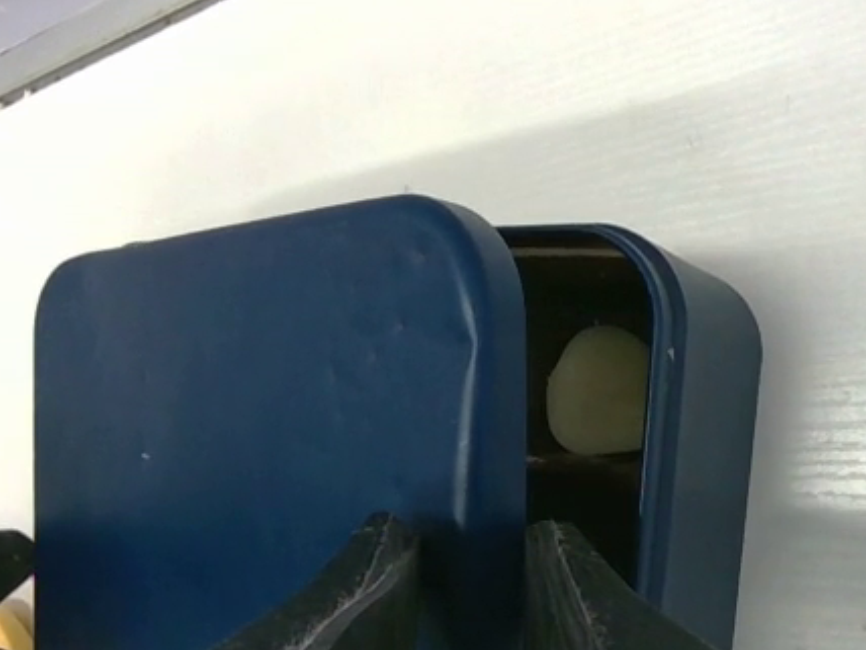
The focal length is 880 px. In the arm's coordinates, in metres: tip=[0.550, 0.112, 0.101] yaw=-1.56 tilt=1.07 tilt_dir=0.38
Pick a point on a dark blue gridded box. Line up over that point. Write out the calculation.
Dark blue gridded box: at (294, 365)
Where the gripper would land: (469, 533)
Gap right in the image ≈ -0.041 m
Gap up in the image ≈ 0.032 m
Image right, in the arm's axes = (cos(yaw), sin(yaw)) = (cos(-1.56), sin(-1.56)) = (0.011, -1.000)
Image up, in the arm's axes = (-sin(yaw), cos(yaw)) = (1.000, 0.011)
Move = gap right × image right + gap up × image up = -0.041 × (0.011, -1.000) + 0.032 × (1.000, 0.011) = (0.032, 0.041) m
Goal = tip + move = (0.550, 0.112) + (0.032, 0.041) = (0.582, 0.153) m
Length of the move = √(0.032² + 0.041²) = 0.052 m
Lined up before moving (within 0.02 m)? 0.052 ≥ 0.02, so no
